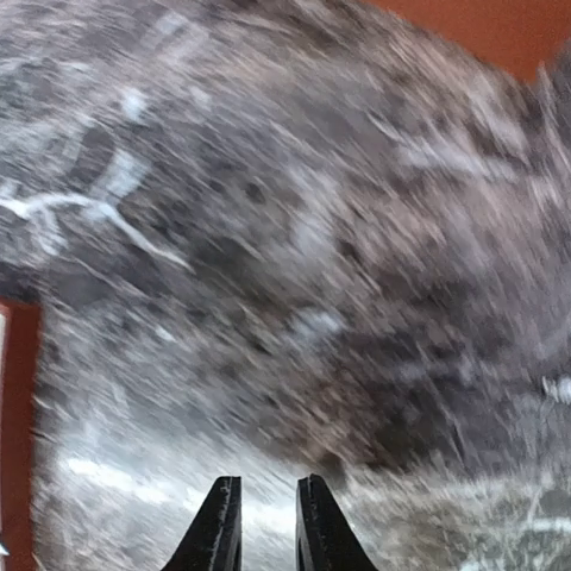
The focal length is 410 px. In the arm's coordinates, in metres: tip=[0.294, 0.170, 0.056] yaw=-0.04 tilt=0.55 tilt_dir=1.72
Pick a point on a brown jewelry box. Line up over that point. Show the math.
Brown jewelry box: pixel (12, 445)
Where the gripper would land: (284, 443)
Gap right in the image ≈ -0.113 m
Gap up in the image ≈ -0.011 m
Image right, in the arm's axes = (cos(yaw), sin(yaw)) = (cos(-0.04), sin(-0.04)) = (0.999, -0.040)
Image up, in the arm's axes = (-sin(yaw), cos(yaw)) = (0.040, 0.999)
Move = gap right × image right + gap up × image up = -0.113 × (0.999, -0.040) + (-0.011) × (0.040, 0.999) = (-0.113, -0.006) m
New position = tip + move = (0.294, 0.170) + (-0.113, -0.006) = (0.181, 0.164) m
Distance to move = √((-0.113)² + (-0.006)²) = 0.113 m
Already lined up (within 0.02 m)? 0.113 ≥ 0.02, so no
